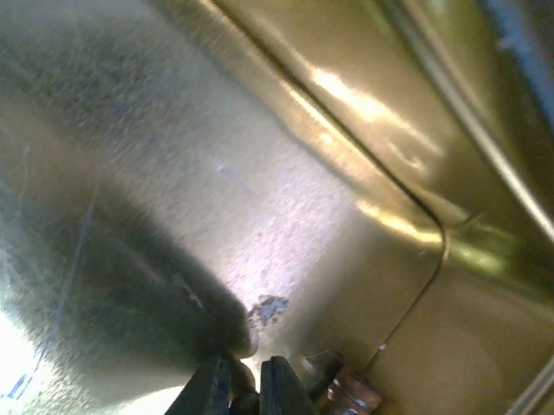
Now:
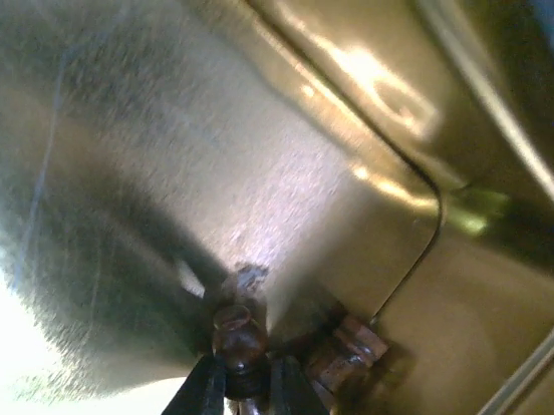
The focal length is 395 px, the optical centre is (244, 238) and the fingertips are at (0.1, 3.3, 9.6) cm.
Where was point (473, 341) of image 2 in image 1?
[477, 366]
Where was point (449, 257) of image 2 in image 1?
[452, 288]
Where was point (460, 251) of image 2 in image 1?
[462, 280]
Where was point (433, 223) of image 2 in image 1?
[436, 255]
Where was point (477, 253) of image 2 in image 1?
[478, 283]
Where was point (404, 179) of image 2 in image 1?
[412, 215]
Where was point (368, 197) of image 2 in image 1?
[380, 232]
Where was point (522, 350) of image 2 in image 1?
[527, 374]
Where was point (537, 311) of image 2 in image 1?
[539, 338]
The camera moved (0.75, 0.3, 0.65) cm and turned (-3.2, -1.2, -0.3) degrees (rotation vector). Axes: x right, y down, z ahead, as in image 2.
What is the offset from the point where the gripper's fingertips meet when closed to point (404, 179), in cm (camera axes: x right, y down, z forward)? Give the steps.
Same point in image 1: (412, 215)
Lens distortion: small
With the camera's turn undone = (412, 215) rotated by (3.2, 1.2, 0.3) degrees = (423, 193)
Shift in x = 423 - 404 = 19 px
Pixels from centre = 423 - 244 = 179 px
Depth = (focal length × move right - pixels from centre × move ahead) / shift = (395 × 0.75 - 179 × 0.65) / 19 = (296.25 - 116.35) / 19 = 179.9 / 19 = 9.5 cm
Right of the camera = (x - centre x) × depth / focal length = (404 - 244) × 9.5 / 395 = 3.8 cm
Down from the camera = (y - centre y) × depth / focal length = (179 - 238) × 9.5 / 395 = -1.4 cm
Offset = (right, down, depth) - fingertips = (3.8, -1.4, 9.5) - (0.1, 3.3, 9.6) = (3.7, -4.7, -0.1) cm
Between the fingers? no
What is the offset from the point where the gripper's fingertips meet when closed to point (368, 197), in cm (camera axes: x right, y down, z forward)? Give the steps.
Same point in image 1: (380, 232)
Lens distortion: small
With the camera's turn undone = (380, 232) rotated by (3.2, 1.2, 0.3) degrees = (390, 211)
Shift in x = 390 - 368 = 22 px
Pixels from centre = 390 - 244 = 146 px
Depth = (focal length × move right - pixels from centre × move ahead) / shift = (395 × 0.75 - 146 × 0.65) / 22 = (296.25 - 94.9) / 22 = 201.35 / 22 = 9.2 cm
Right of the camera = (x - centre x) × depth / focal length = (368 - 244) × 9.2 / 395 = 2.9 cm
Down from the camera = (y - centre y) × depth / focal length = (197 - 238) × 9.2 / 395 = -1.0 cm
Offset = (right, down, depth) - fingertips = (2.9, -1.0, 9.2) - (0.1, 3.3, 9.6) = (2.8, -4.3, -0.4) cm
Between the fingers? no
